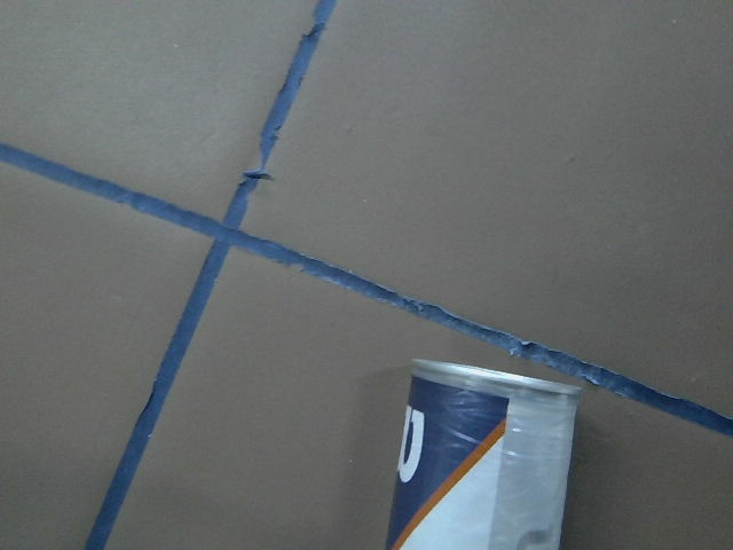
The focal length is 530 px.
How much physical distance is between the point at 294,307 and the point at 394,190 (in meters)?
0.085

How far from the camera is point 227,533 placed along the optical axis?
0.276 m

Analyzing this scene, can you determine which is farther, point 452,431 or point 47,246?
point 47,246

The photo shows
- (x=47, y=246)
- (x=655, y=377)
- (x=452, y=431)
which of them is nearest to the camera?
(x=452, y=431)

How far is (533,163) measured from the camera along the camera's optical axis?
0.297 meters

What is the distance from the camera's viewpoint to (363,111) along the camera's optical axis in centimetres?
30.4

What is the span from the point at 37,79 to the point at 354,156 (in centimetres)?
19.4

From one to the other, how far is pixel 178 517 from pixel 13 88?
26.3 cm

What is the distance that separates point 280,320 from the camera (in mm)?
289

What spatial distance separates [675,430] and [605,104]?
0.180 m

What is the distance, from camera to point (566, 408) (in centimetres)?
21.5

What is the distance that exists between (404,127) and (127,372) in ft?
0.669

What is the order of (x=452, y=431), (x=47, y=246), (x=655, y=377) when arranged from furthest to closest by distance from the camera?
(x=47, y=246)
(x=655, y=377)
(x=452, y=431)

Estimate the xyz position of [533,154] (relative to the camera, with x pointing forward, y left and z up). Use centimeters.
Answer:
(29.7, -9.3, 6.9)

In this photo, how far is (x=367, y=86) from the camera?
1.004ft

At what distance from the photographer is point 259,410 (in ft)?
0.929

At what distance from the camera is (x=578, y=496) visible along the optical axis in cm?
27.2

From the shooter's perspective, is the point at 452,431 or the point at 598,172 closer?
the point at 452,431

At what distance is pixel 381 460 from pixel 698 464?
162 millimetres

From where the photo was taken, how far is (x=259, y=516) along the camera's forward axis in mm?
276

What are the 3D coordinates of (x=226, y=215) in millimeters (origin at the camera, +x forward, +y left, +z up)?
(298, 79, 35)

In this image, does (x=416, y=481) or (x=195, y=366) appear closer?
(x=416, y=481)

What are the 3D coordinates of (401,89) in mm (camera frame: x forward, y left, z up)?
(305, -20, 108)
